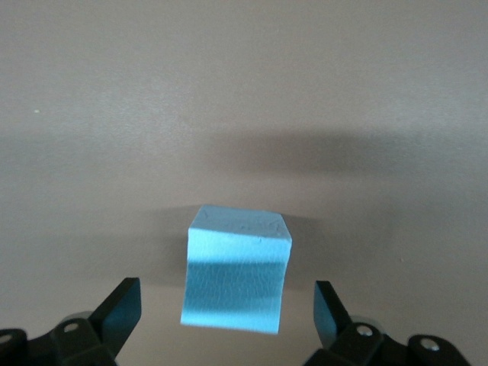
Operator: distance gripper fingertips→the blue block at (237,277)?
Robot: 13 millimeters
